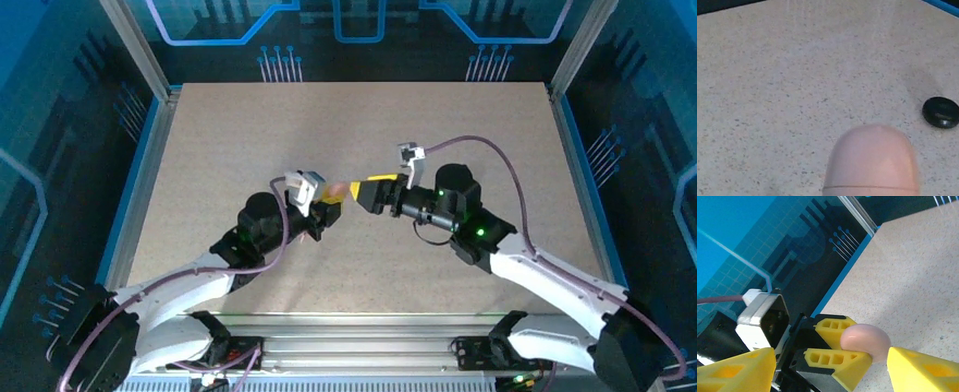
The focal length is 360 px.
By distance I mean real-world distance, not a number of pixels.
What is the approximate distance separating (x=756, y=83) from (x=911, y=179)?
0.416m

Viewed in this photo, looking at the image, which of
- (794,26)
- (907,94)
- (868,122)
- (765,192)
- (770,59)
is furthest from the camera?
(794,26)

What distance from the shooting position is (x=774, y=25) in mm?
599

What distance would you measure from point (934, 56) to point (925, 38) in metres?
0.061

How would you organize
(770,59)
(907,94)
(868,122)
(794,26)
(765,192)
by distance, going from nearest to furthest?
(765,192) < (868,122) < (907,94) < (770,59) < (794,26)

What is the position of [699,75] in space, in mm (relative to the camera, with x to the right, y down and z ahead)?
(-161, -29, 474)

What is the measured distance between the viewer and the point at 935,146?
40.1 centimetres

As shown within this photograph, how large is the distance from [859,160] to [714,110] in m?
0.377

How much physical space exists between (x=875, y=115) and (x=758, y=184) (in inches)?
6.53

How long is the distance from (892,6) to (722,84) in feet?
1.293

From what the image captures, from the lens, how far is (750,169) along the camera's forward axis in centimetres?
35.7

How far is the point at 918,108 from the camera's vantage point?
0.456 metres

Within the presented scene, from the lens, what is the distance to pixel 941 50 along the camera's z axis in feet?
1.916

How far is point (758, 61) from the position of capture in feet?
1.676

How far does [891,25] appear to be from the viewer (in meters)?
0.639

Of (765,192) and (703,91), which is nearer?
(765,192)

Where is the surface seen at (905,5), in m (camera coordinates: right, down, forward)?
(0.160, -0.191, 0.723)

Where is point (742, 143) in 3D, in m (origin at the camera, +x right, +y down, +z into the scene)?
(-0.088, 0.048, 0.385)

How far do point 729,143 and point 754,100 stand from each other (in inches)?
2.86

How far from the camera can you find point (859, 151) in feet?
0.235

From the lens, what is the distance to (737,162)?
36.4cm

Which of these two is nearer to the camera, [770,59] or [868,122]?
[868,122]

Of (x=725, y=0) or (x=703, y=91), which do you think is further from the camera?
(x=725, y=0)
